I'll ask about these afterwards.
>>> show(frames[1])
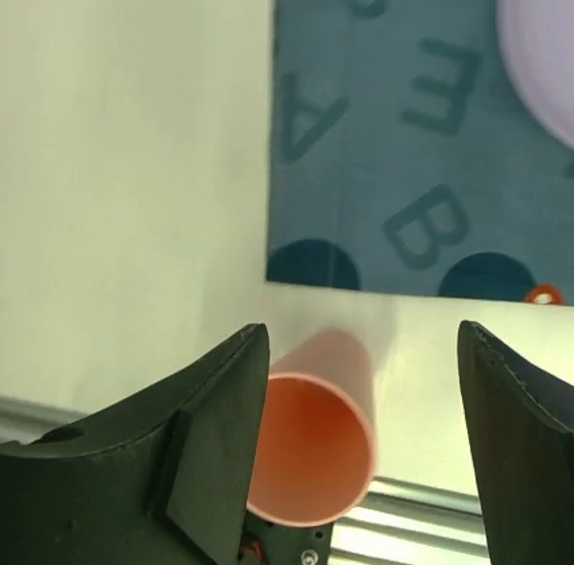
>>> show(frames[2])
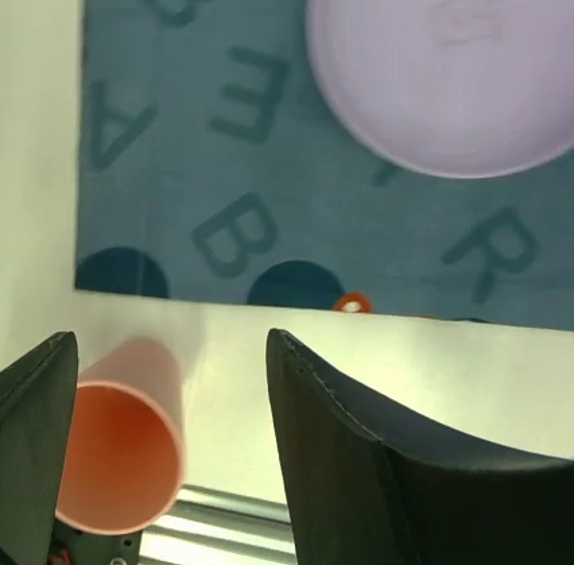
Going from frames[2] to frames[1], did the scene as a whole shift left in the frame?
No

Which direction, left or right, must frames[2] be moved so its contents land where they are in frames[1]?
Right

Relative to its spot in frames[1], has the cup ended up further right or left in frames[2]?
Left

